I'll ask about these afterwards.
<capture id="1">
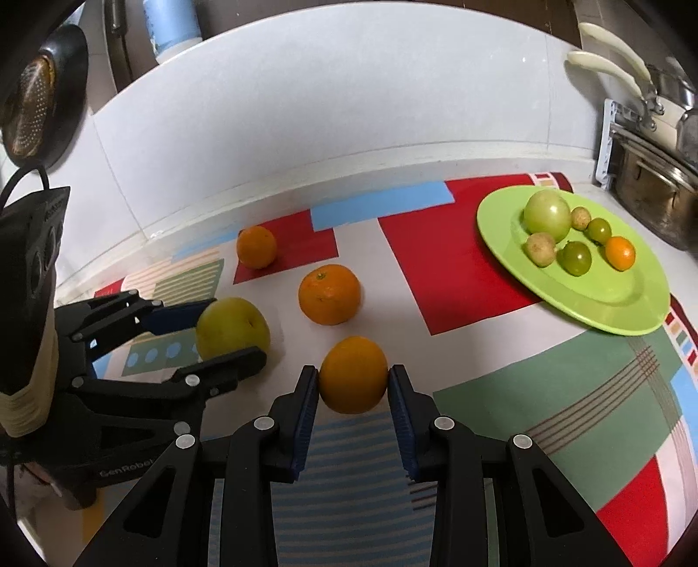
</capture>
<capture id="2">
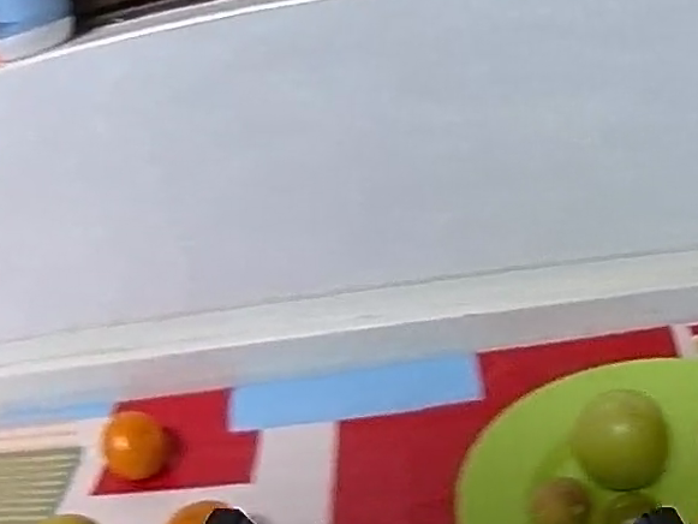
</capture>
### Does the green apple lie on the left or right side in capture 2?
right

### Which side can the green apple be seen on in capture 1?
left

